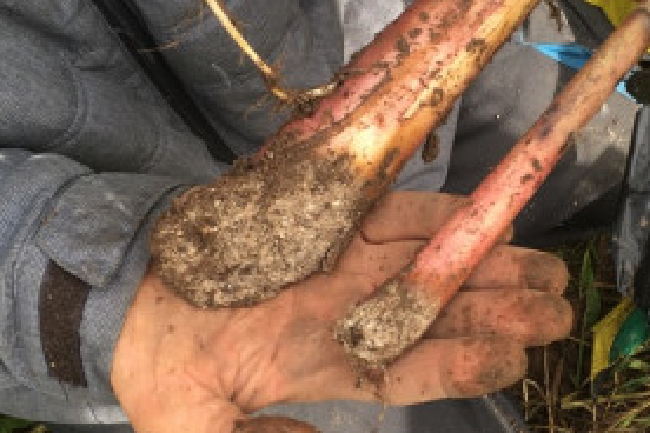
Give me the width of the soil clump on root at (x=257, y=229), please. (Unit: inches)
~1.9 inches
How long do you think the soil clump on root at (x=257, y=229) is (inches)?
~3.3 inches
